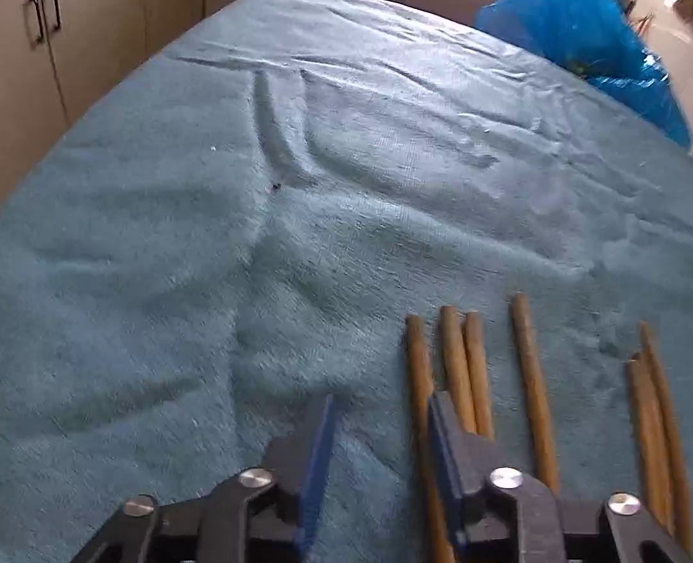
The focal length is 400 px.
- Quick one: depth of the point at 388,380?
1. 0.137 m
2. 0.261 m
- 1
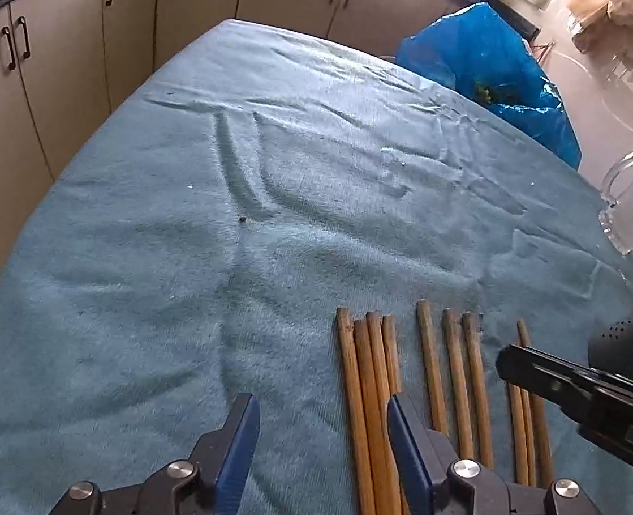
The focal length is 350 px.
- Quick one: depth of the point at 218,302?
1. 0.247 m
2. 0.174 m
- 2
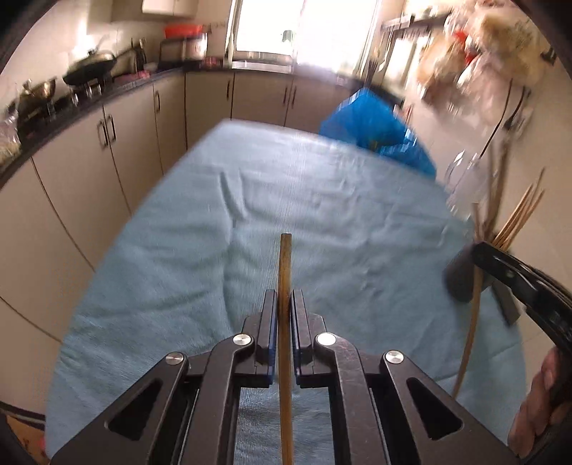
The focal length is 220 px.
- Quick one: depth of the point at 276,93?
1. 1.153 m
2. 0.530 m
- 1
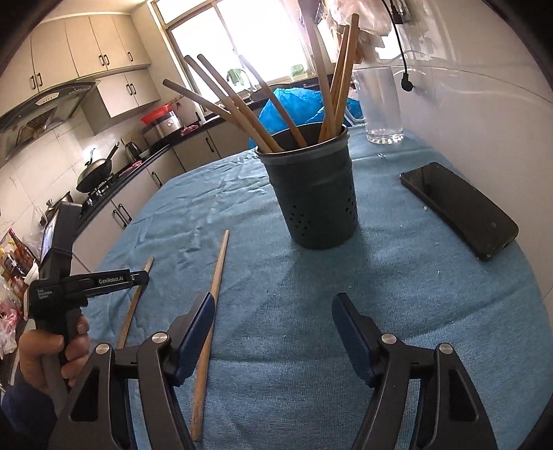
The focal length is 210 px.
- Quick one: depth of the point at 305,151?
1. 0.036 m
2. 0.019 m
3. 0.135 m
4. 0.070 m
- 3
